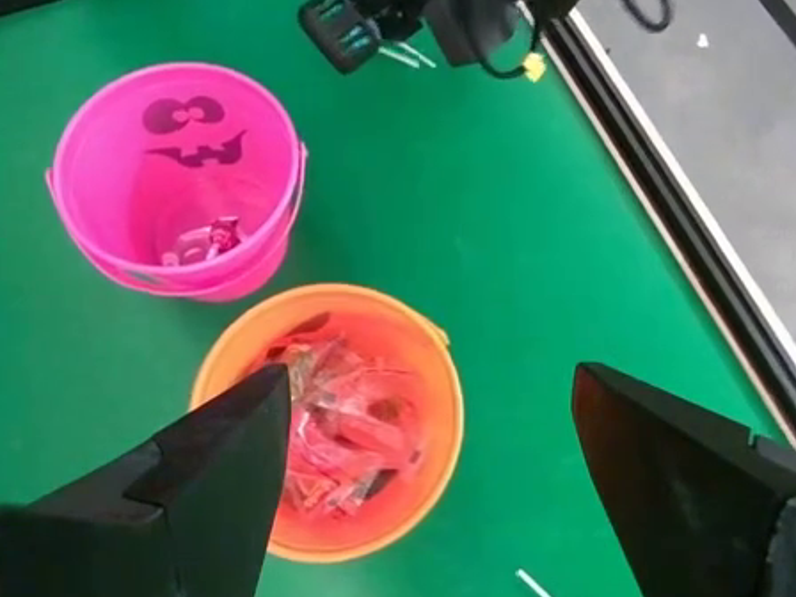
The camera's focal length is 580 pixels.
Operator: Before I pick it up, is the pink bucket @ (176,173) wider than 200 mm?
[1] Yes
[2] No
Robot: [2]
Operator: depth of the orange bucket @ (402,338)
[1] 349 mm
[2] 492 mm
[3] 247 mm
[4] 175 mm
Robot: [1]
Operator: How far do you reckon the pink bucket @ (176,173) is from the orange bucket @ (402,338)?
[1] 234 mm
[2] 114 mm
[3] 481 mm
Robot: [1]
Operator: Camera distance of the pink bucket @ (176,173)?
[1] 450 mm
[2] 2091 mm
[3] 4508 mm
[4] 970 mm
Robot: [1]
